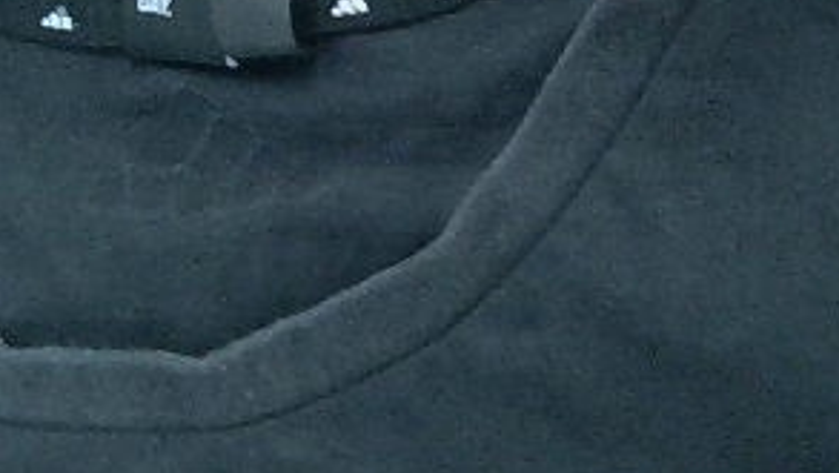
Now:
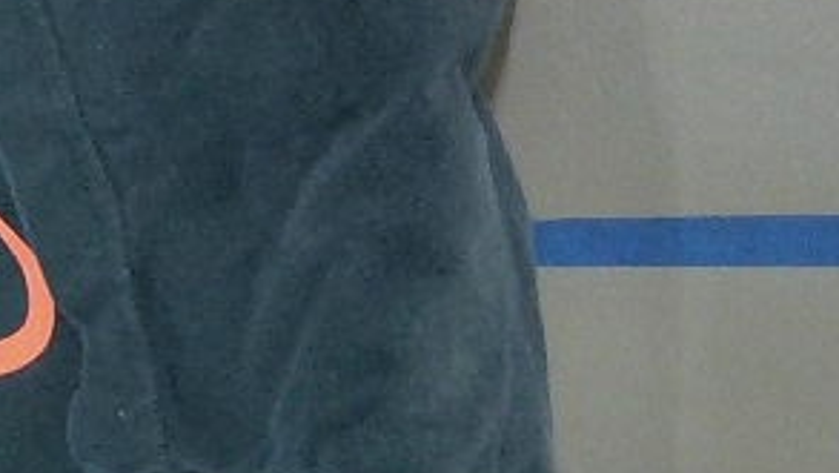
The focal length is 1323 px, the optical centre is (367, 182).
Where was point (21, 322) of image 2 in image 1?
out of view
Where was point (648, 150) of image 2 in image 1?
out of view
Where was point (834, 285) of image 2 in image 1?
out of view
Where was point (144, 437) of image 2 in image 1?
out of view
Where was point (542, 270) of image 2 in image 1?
out of view
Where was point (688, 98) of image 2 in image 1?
out of view
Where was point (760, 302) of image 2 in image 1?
out of view
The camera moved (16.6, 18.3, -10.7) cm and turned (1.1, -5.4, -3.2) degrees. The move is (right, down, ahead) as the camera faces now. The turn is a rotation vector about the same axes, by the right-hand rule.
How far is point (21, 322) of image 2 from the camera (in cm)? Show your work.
In image 1: out of view, so can't triangulate
Depth by eye: about 31.0 cm
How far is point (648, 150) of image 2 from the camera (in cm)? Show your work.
In image 1: out of view, so can't triangulate
Depth by eye: about 26.5 cm
